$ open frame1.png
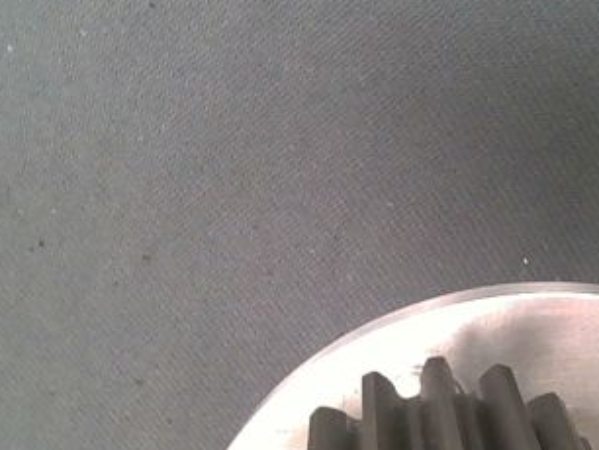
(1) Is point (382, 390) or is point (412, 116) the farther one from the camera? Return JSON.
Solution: {"estimate": "point (412, 116)"}
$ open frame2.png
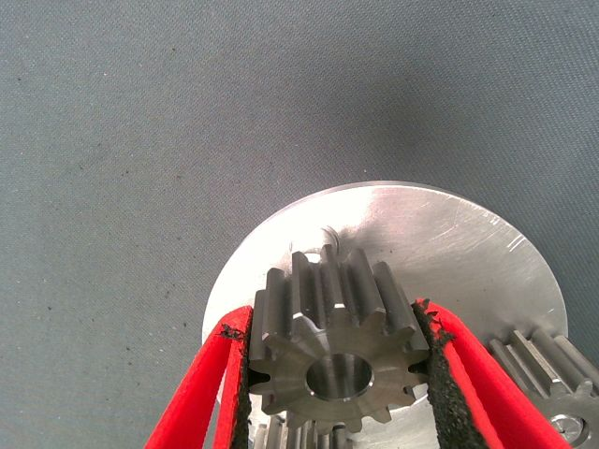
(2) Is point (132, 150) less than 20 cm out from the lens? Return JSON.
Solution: {"estimate": true}
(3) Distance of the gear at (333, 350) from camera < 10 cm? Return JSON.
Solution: {"estimate": true}
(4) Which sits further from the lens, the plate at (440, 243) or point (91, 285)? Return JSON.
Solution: {"estimate": "point (91, 285)"}
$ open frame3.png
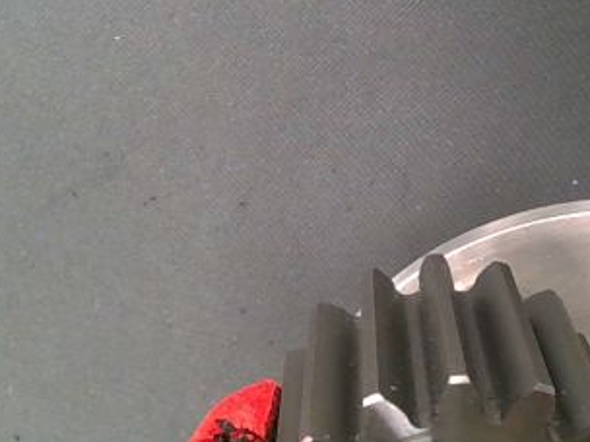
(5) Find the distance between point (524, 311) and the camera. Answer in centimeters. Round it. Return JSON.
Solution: {"estimate_cm": 9}
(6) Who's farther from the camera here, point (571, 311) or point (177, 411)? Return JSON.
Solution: {"estimate": "point (177, 411)"}
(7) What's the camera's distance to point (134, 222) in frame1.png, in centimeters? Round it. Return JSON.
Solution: {"estimate_cm": 14}
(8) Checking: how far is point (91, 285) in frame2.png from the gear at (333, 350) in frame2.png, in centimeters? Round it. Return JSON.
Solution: {"estimate_cm": 12}
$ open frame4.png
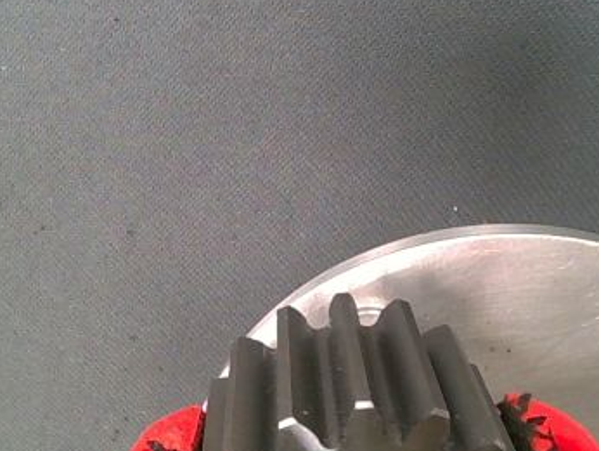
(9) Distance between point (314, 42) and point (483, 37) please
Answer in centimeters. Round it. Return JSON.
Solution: {"estimate_cm": 3}
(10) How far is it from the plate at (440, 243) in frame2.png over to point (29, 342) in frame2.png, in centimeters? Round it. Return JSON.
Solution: {"estimate_cm": 19}
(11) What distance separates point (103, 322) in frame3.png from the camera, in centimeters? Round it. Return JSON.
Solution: {"estimate_cm": 18}
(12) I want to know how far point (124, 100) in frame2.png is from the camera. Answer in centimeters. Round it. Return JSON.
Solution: {"estimate_cm": 13}
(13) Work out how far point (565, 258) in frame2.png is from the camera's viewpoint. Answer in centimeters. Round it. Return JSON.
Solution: {"estimate_cm": 13}
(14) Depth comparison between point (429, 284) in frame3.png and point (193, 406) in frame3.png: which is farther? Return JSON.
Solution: {"estimate": "point (193, 406) in frame3.png"}
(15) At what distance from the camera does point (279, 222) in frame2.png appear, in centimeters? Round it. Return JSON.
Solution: {"estimate_cm": 12}
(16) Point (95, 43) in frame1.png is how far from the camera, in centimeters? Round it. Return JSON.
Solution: {"estimate_cm": 14}
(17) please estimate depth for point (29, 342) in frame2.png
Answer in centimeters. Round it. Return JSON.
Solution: {"estimate_cm": 17}
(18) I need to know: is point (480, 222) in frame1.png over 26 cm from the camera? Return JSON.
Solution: {"estimate": false}
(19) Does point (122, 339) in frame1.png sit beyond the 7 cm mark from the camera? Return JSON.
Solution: {"estimate": true}
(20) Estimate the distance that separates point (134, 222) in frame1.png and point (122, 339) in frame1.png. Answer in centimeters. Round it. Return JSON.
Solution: {"estimate_cm": 2}
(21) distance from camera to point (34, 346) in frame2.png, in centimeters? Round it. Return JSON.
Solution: {"estimate_cm": 17}
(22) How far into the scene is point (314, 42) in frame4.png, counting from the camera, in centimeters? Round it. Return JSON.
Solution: {"estimate_cm": 13}
